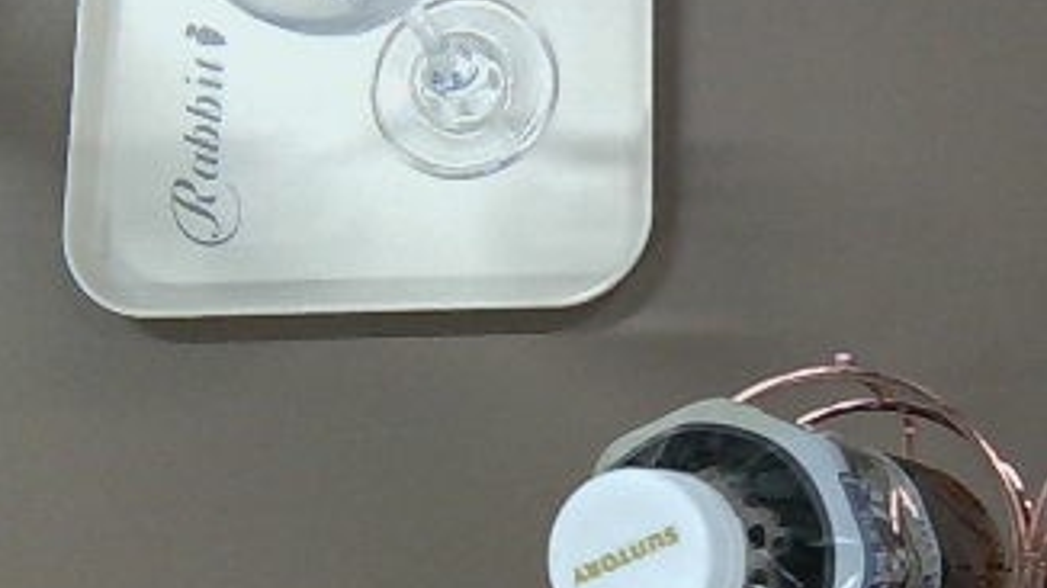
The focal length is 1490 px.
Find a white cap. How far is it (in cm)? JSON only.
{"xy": [647, 541], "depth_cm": 29.8}
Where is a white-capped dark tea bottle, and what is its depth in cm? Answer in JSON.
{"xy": [753, 563], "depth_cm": 31.1}
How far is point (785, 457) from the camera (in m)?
0.322
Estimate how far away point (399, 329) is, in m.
0.545
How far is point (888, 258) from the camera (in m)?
0.528
